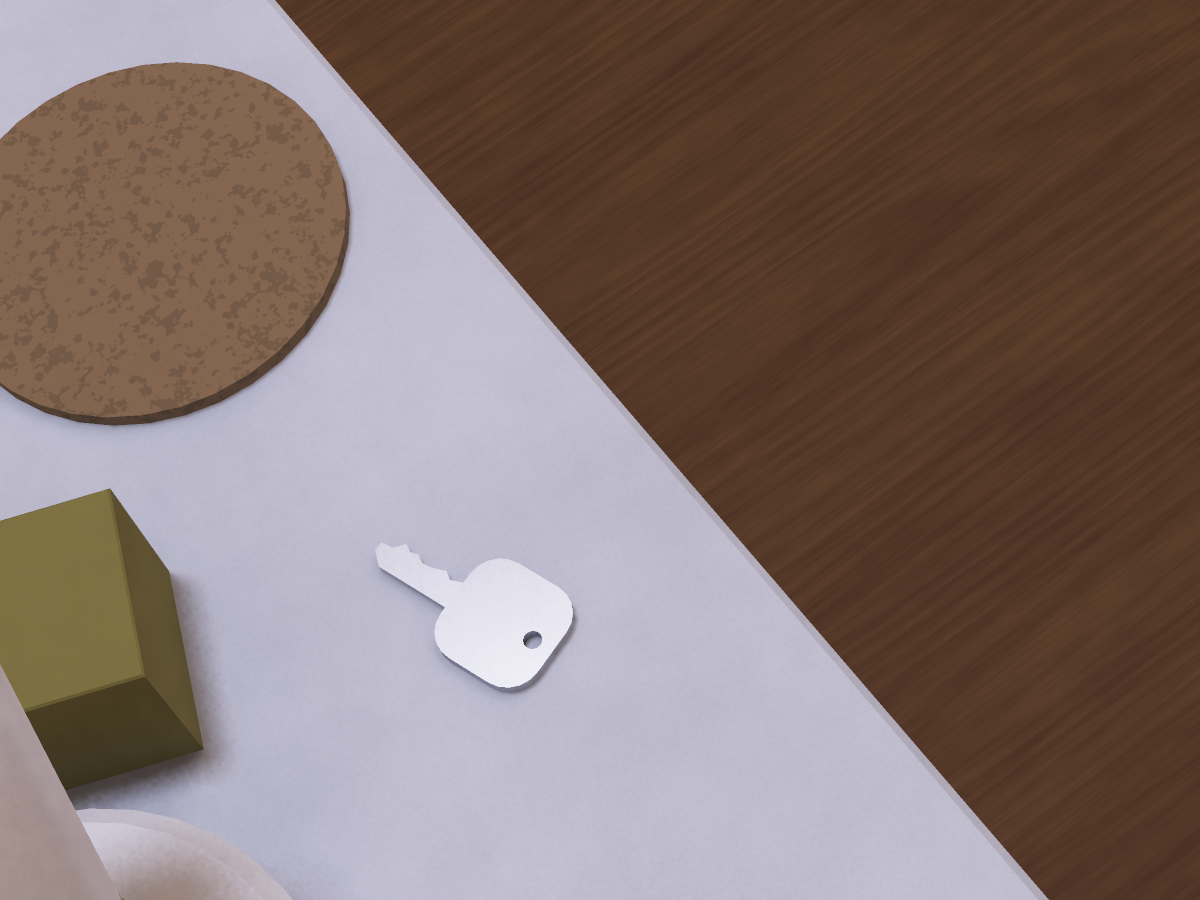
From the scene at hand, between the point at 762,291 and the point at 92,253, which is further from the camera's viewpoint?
the point at 762,291

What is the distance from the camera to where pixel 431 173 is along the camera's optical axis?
1638mm

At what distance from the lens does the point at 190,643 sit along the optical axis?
0.519m

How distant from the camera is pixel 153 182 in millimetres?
569

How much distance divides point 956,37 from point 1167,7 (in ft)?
0.456

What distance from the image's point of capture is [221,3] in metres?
0.595

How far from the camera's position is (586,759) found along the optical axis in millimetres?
496

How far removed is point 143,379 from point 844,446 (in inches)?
39.17

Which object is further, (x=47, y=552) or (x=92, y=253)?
(x=92, y=253)

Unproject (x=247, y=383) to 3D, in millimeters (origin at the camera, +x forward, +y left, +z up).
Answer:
(544, 78, 15)

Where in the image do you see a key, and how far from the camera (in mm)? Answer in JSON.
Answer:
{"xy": [489, 616], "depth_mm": 509}

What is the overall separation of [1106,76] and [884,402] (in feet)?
0.909

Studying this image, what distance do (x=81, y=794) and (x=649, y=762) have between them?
11.8 cm

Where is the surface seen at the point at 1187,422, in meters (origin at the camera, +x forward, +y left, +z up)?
(1.485, -0.355, 0.017)

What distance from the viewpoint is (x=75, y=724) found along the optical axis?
481mm

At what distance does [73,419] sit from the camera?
54.7cm

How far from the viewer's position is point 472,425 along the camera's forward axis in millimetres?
534
